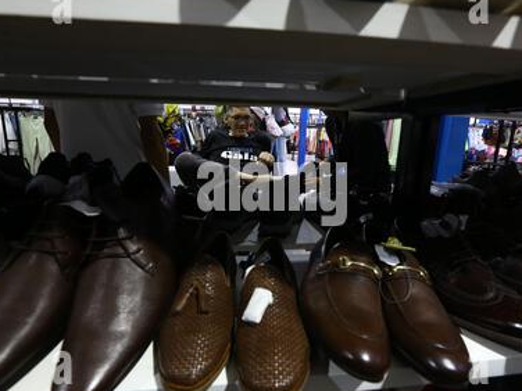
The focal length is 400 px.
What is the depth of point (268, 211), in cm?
87.0
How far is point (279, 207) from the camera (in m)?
0.868
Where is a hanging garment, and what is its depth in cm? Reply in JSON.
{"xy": [34, 140], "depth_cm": 331.5}
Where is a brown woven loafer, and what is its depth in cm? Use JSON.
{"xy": [274, 332], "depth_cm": 55.0}
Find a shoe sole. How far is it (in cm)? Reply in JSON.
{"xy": [512, 340], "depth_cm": 56.4}
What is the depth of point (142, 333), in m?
0.544
